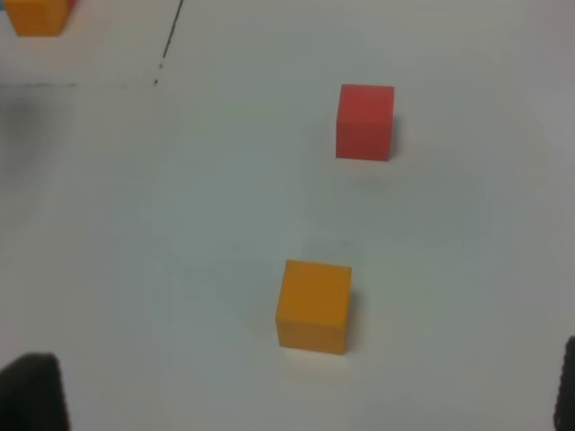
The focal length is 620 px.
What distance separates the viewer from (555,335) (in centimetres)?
38.4

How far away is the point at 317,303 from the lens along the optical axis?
35.6cm

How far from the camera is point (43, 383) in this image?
0.357 ft

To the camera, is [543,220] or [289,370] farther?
[543,220]

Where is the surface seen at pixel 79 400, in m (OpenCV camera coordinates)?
(-0.119, 0.106, 0.358)

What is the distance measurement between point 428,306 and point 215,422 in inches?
5.89

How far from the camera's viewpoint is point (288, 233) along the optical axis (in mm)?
433

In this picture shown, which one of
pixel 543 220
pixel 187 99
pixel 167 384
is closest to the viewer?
pixel 167 384

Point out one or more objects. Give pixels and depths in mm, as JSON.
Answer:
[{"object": "orange cube", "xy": [313, 305], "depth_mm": 356}, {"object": "red cube", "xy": [365, 123], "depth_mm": 445}]

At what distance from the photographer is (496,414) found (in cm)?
35.4

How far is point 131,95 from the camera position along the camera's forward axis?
1.704ft

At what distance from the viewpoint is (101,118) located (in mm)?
502

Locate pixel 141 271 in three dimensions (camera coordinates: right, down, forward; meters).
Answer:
(-0.096, 0.037, 0.413)

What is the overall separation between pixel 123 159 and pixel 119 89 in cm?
8.2

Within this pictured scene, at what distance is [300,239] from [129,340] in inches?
5.12

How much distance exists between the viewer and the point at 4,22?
22.71 inches

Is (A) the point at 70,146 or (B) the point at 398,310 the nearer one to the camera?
(B) the point at 398,310

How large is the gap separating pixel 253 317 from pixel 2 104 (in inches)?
11.27
